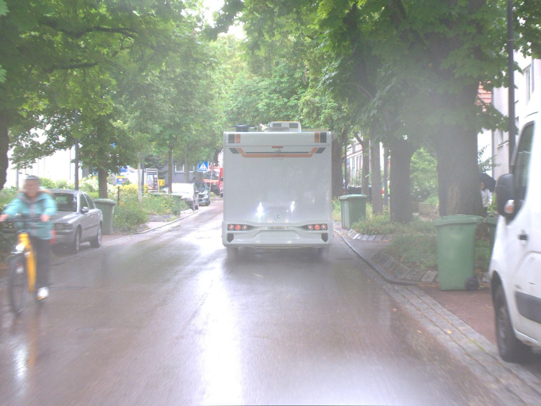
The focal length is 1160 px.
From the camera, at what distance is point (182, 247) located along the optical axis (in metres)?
27.7

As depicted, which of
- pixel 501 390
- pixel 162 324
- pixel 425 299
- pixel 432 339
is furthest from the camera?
pixel 425 299

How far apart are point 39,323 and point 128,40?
16.7 m

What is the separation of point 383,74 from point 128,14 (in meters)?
9.26

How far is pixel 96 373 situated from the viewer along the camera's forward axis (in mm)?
9565

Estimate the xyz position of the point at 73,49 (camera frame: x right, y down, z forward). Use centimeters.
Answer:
(-476, -368, 2810)

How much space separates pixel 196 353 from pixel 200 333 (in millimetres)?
1582

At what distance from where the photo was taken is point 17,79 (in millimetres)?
21562

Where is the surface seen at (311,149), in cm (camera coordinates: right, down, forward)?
(82, -104, 2290)

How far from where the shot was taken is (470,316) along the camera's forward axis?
13720 millimetres

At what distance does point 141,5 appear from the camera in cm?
2712

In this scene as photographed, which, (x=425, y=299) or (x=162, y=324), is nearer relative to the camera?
(x=162, y=324)

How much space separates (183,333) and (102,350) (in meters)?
1.41

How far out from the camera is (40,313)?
46.8 ft

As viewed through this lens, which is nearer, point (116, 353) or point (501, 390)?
point (501, 390)

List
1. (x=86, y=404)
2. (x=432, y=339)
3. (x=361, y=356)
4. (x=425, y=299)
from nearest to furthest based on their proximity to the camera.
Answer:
1. (x=86, y=404)
2. (x=361, y=356)
3. (x=432, y=339)
4. (x=425, y=299)

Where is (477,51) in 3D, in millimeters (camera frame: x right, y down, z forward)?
(3358, -2443, 18719)

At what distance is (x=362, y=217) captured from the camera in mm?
34634

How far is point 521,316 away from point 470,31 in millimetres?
9708

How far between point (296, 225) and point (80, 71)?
8.02 metres

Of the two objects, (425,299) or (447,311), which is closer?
(447,311)

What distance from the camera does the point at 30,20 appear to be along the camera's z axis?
20.3m

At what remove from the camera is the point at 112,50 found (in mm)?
29983
